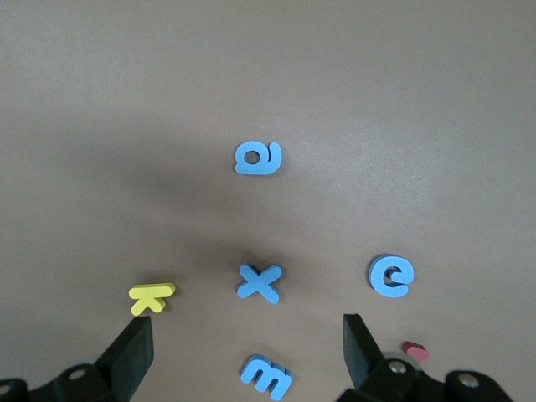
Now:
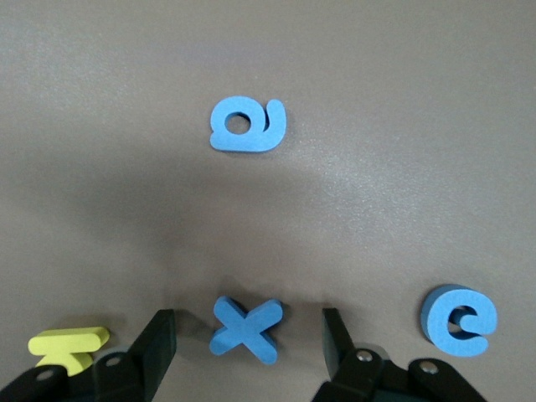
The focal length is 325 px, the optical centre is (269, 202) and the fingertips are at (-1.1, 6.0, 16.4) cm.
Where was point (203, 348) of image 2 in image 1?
[233, 294]
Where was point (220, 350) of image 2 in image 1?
[244, 295]
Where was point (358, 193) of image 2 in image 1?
[328, 198]
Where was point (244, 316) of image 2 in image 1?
[258, 274]
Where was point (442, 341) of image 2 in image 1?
[380, 288]
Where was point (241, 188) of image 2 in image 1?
[255, 196]
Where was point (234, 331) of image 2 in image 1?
[252, 283]
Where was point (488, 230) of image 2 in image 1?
[409, 219]
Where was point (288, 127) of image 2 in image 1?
[283, 158]
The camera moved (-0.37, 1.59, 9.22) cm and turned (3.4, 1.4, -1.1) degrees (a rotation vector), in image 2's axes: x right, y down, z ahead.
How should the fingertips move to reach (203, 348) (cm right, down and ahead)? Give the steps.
Match in image 1: (233, 294)
Lens distortion: small
Corrected for the turn = (233, 294) rotated by (-3.4, -1.4, 1.1) degrees = (222, 315)
Disparity in y = 315 - 348 = -33 px
Pixels from centre = 315 - 202 = 113 px
Depth = (focal length × move down - pixels from centre × move ahead) / disparity = (325 × 1.59 - 113 × 9.22) / (-33) = (516.75 - 1041.86) / (-33) = -525.11 / (-33) = 15.9 cm
Right of the camera = (x - centre x) × depth / focal length = (203 - 269) × 15.9 / 325 = -3.2 cm
Down from the camera = (y - centre y) × depth / focal length = (348 - 202) × 15.9 / 325 = 7.1 cm
Offset = (right, down, depth) - fingertips = (-3.2, 7.1, 15.9) - (-1.1, 6.0, 16.4) = (-2.1, 1.1, -0.5) cm
If I closed now, would that point be between the fingertips? maybe
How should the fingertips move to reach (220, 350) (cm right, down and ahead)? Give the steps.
Match in image 1: (244, 295)
Lens distortion: small
Corrected for the turn = (244, 295) rotated by (-3.4, -1.4, 1.1) degrees = (233, 316)
Disparity in y = 316 - 350 = -34 px
Pixels from centre = 316 - 202 = 114 px
Depth = (focal length × move down - pixels from centre × move ahead) / disparity = (325 × 1.59 - 114 × 9.22) / (-34) = (516.75 - 1051.08) / (-34) = -534.33 / (-34) = 15.7 cm
Right of the camera = (x - centre x) × depth / focal length = (220 - 269) × 15.7 / 325 = -2.4 cm
Down from the camera = (y - centre y) × depth / focal length = (350 - 202) × 15.7 / 325 = 7.1 cm
Offset = (right, down, depth) - fingertips = (-2.4, 7.1, 15.7) - (-1.1, 6.0, 16.4) = (-1.3, 1.1, -0.7) cm
If I closed now, would that point be between the fingertips? maybe
